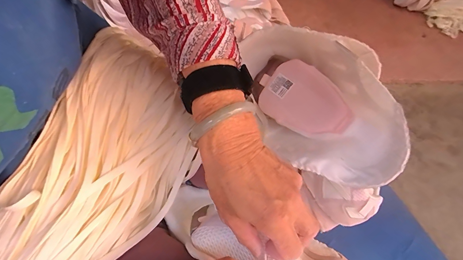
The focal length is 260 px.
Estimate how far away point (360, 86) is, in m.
0.245
